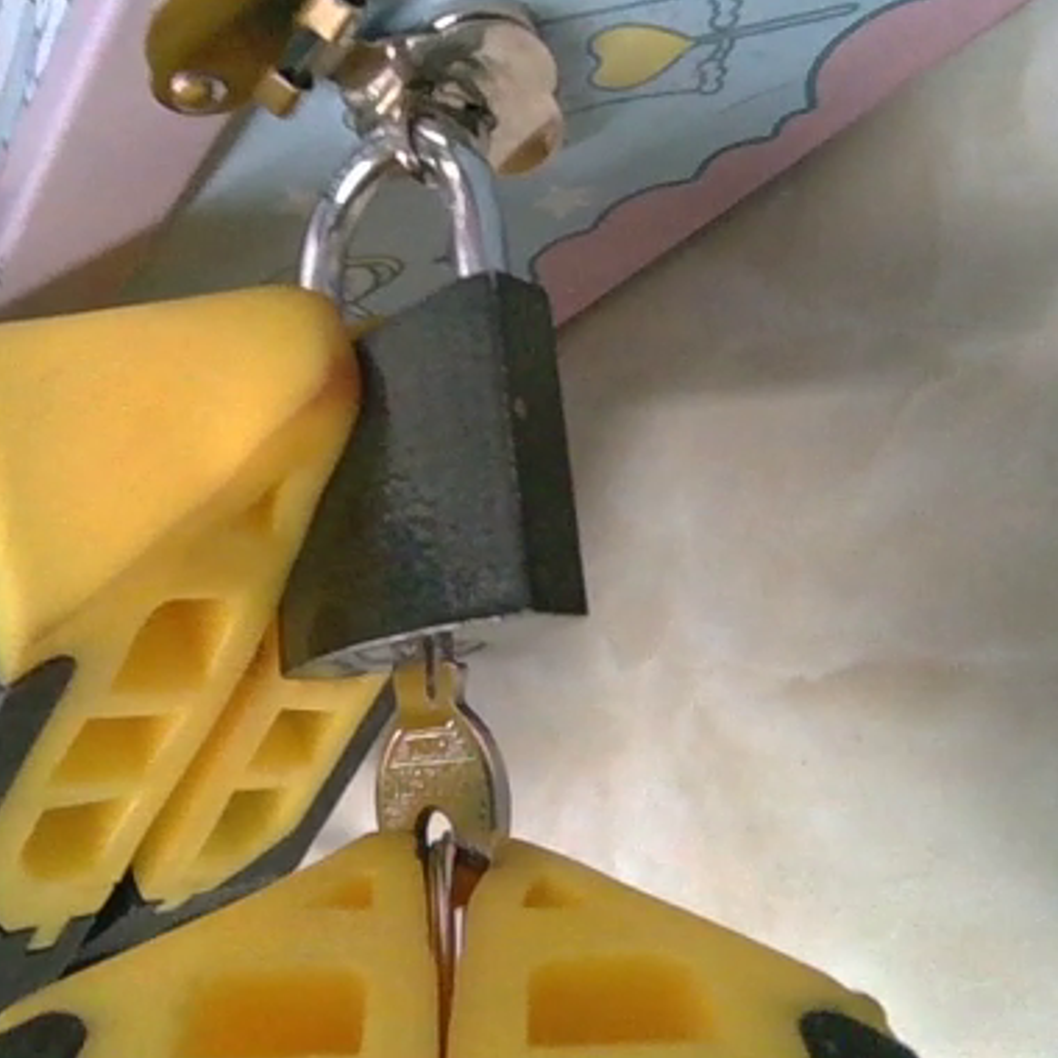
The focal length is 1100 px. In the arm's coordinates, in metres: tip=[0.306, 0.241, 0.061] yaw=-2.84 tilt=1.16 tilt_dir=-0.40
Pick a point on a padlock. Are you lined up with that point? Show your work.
Padlock: at (444, 524)
Spot straight below the gripper: (817, 850)
Gap right in the picture ≈ 0.010 m (as if seen from straight overhead; perspective puts the point's pixel left of the landing spot)
Gap up in the picture ≈ 0.030 m
Picture right, in the arm's axes = (cos(yaw), sin(yaw)) = (cos(-2.84), sin(-2.84)) = (-0.955, -0.297)
Picture up, in the arm's axes = (-sin(yaw), cos(yaw)) = (0.297, -0.955)
Move = gap right × picture right + gap up × picture up = 0.010 × (-0.955, -0.297) + 0.030 × (0.297, -0.955) = (-0.001, -0.032) m
New position = tip + move = (0.306, 0.241) + (-0.001, -0.032) = (0.305, 0.209) m
Distance to move = √((-0.001)² + (-0.032)²) = 0.032 m
Lined up (within 0.02 m)? 0.032 ≥ 0.02, so no
